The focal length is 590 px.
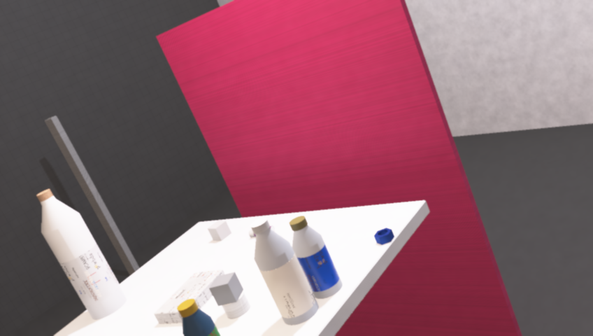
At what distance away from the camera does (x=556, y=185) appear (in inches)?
98.42

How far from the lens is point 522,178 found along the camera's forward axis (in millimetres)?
2690

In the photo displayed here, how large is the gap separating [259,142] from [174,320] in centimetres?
63.8

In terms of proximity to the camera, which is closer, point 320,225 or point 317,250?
point 317,250

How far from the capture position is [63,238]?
1.280m

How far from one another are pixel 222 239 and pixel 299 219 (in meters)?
0.535

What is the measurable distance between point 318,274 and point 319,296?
0.045 m

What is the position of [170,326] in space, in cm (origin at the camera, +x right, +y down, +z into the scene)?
(-24.7, 31.2, 115.7)

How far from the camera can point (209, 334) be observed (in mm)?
897

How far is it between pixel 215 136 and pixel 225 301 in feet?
2.509

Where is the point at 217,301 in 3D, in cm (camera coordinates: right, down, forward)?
(-14.6, 24.5, 107.7)

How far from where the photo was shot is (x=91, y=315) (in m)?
1.348

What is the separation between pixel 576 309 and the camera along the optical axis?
5.751 feet

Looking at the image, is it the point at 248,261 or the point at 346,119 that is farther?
the point at 346,119

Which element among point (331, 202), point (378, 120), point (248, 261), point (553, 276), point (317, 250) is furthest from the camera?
point (553, 276)

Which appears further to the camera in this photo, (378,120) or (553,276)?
(553,276)

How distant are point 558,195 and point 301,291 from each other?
5.931 feet

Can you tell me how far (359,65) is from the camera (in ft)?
4.442

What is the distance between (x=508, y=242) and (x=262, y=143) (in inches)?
44.79

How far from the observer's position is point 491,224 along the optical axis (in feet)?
7.938

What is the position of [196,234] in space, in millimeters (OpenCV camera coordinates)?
(-276, 184, 1617)

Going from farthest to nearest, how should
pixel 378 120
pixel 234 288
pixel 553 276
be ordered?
pixel 553 276 → pixel 378 120 → pixel 234 288

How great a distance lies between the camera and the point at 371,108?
1390mm
